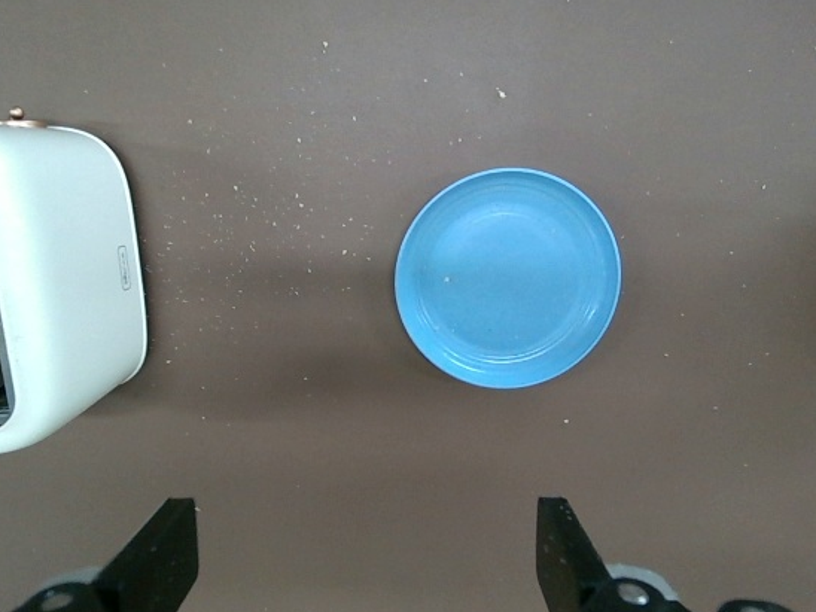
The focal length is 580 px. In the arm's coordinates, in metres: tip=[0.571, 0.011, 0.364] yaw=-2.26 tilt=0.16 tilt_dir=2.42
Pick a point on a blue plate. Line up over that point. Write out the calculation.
Blue plate: pixel (508, 279)
Going straight down, the gripper lands at: (395, 263)
Offset right in the picture ≈ 0.102 m
Offset up in the picture ≈ -0.018 m
Picture right, in the arm's axes = (cos(yaw), sin(yaw)) = (cos(-2.26), sin(-2.26)) = (-0.636, -0.772)
Picture up, in the arm's axes = (-sin(yaw), cos(yaw)) = (0.772, -0.636)
Move = offset right × picture right + offset up × picture up = 0.102 × (-0.636, -0.772) + (-0.018) × (0.772, -0.636) = (-0.079, -0.067) m
New position = tip + move = (0.571, 0.011) + (-0.079, -0.067) = (0.492, -0.056) m
Distance to move = √((-0.079)² + (-0.067)²) = 0.104 m
Lined up already (within 0.02 m)? 0.104 ≥ 0.02, so no
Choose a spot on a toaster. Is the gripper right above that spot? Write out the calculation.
Toaster: pixel (51, 288)
Going straight down, the gripper lands at: (395, 263)
Offset right in the picture ≈ -0.227 m
Offset up in the picture ≈ 0.014 m, after correcting for the viewing angle (in raw pixels, the point is below the landing spot)
Picture right, in the arm's axes = (cos(yaw), sin(yaw)) = (cos(-2.26), sin(-2.26)) = (-0.636, -0.772)
Picture up, in the arm's axes = (-sin(yaw), cos(yaw)) = (0.772, -0.636)
Move = offset right × picture right + offset up × picture up = -0.227 × (-0.636, -0.772) + 0.014 × (0.772, -0.636) = (0.155, 0.166) m
New position = tip + move = (0.571, 0.011) + (0.155, 0.166) = (0.726, 0.177) m
Distance to move = √(0.155² + 0.166²) = 0.227 m
Lined up (within 0.02 m)? 0.227 ≥ 0.02, so no
